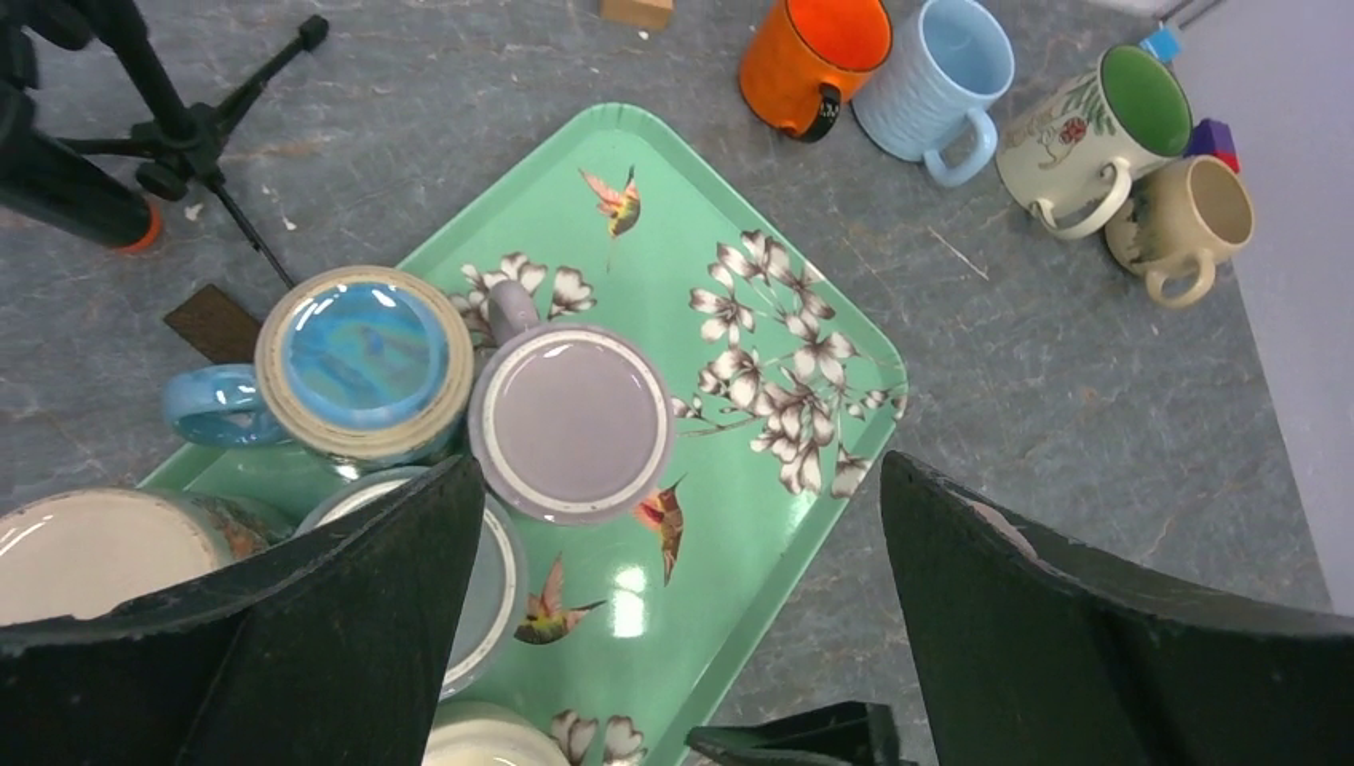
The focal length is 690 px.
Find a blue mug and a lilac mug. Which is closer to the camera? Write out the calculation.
Blue mug: pixel (364, 355), depth ≈ 27.9 cm
Lilac mug: pixel (570, 422), depth ≈ 33.7 cm
Comparison: 27.9 < 33.7
Closer: blue mug
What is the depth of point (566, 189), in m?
0.460
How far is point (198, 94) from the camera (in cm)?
39.4
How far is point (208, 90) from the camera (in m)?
0.397
